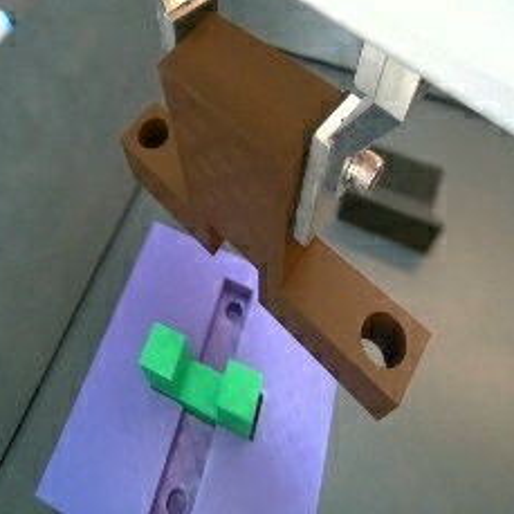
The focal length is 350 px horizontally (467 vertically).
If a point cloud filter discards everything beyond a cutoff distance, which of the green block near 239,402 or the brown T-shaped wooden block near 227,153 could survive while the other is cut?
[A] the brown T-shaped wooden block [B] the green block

[A] the brown T-shaped wooden block

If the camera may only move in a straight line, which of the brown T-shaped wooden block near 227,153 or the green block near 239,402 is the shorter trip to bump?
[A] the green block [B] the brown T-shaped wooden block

[B] the brown T-shaped wooden block

